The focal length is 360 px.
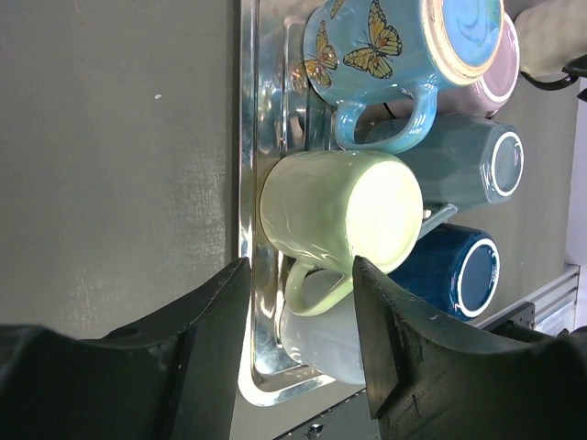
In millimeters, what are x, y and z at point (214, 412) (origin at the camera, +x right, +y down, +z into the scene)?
(-22, 50, 92)

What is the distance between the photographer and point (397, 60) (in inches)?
8.47

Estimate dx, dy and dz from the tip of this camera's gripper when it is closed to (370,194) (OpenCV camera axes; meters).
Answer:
(0.042, -0.035, 0.066)

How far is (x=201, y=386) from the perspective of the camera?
81mm

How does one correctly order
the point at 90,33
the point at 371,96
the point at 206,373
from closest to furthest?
1. the point at 206,373
2. the point at 90,33
3. the point at 371,96

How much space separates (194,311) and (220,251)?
174 millimetres

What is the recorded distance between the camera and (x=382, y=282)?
11.2 centimetres

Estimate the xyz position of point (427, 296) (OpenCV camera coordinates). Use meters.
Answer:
(0.112, 0.065, 0.308)

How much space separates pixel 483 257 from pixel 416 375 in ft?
0.930

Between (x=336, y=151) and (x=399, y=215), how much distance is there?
0.060m

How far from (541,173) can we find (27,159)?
644 millimetres

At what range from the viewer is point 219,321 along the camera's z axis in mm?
97

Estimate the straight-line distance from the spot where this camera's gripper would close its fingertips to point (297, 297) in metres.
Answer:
0.134

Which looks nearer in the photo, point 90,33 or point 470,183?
point 90,33

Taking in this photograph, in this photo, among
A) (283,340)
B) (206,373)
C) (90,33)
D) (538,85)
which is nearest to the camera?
(206,373)

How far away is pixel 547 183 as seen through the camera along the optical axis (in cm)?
57.3

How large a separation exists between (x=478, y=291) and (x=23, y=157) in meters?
0.345

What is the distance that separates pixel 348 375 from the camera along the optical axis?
25.1 cm

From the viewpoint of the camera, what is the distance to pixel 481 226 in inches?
18.44

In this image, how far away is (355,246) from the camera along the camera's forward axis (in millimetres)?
212

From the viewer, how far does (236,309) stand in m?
0.120

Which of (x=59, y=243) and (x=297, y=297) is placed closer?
(x=59, y=243)

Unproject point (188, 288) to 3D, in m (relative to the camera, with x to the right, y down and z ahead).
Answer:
(-0.077, 0.047, 0.250)

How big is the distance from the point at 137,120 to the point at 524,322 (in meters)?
0.622

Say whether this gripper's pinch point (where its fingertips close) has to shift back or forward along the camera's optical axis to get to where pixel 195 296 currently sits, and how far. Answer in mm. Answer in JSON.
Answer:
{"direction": "back", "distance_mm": 49}

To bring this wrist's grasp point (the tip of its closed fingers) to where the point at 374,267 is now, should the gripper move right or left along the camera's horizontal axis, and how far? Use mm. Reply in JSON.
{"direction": "right", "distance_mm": 27}

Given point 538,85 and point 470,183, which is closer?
point 470,183
